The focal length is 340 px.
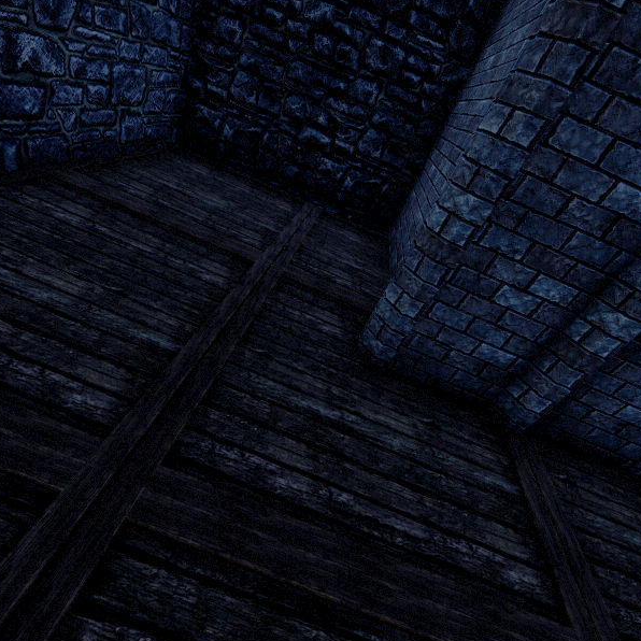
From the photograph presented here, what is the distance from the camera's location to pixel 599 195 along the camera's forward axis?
96.4 inches

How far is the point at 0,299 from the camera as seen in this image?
2.42 m

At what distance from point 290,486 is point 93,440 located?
1185 millimetres

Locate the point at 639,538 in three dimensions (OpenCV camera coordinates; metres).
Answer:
(2.68, 1.84, 2.97)

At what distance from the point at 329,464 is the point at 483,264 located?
1967 millimetres

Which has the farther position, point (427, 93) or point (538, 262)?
point (427, 93)

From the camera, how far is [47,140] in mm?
4098

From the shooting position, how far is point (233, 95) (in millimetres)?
6401

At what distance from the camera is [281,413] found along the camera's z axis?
2591 mm

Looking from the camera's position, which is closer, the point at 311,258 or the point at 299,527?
the point at 299,527

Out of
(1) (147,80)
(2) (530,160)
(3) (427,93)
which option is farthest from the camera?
(3) (427,93)

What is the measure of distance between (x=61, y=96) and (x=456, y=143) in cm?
503

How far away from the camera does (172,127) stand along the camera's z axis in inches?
257

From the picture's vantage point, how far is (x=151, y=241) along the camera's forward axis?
374 centimetres

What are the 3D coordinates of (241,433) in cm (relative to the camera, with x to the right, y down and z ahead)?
(-54, 78, 233)

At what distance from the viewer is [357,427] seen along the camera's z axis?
2.77 metres

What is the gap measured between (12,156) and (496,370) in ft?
18.5

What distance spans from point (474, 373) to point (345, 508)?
1910mm

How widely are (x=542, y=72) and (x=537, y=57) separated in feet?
0.35

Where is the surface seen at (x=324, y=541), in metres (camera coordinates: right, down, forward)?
(0.02, 1.26, 1.96)

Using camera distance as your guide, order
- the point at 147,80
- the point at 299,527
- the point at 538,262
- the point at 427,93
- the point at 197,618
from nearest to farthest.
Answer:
the point at 197,618 → the point at 299,527 → the point at 538,262 → the point at 147,80 → the point at 427,93

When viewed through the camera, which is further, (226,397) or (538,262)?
(538,262)

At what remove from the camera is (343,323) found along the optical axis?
3910 millimetres
